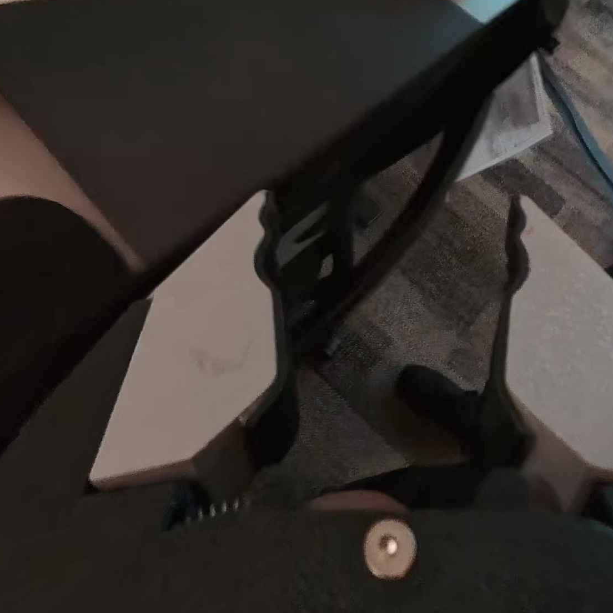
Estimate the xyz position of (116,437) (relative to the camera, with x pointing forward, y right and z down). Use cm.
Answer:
(7.6, -2.6, 1.7)

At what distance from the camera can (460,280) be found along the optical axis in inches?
48.88

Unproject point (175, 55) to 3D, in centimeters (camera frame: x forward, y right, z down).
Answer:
(41.1, -11.8, -23.6)

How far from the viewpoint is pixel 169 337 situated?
0.090m

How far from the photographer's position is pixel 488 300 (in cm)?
123.1

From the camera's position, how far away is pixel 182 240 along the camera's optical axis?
0.349 metres

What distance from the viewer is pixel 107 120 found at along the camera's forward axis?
0.384 metres

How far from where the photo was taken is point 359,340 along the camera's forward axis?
1.173 meters

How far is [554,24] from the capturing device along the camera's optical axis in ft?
0.680

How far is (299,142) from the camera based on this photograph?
38.6 centimetres

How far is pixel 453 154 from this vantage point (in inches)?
10.32

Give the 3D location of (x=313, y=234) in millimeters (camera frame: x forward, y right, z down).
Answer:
(639, 16, -110)
